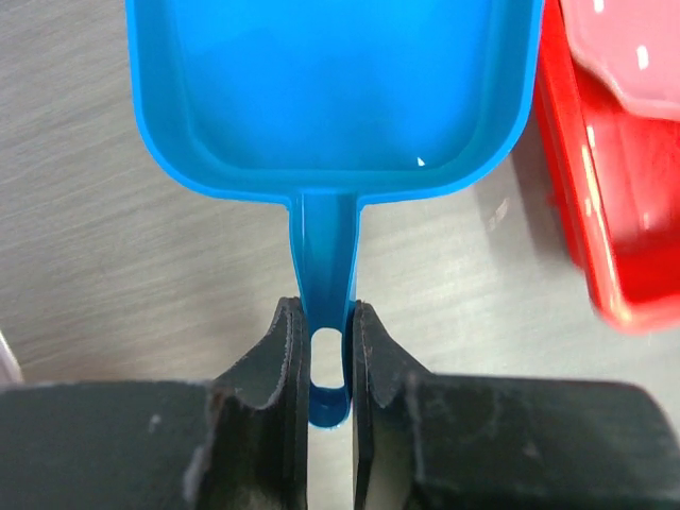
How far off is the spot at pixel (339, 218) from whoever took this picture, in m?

I'd say 0.122 m.

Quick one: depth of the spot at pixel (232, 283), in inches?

Somewhere near 13.0 in.

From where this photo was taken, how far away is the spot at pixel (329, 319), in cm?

Its depth is about 13.0 cm.

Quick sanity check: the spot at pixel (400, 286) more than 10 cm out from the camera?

Yes

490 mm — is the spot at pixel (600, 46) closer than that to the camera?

Yes

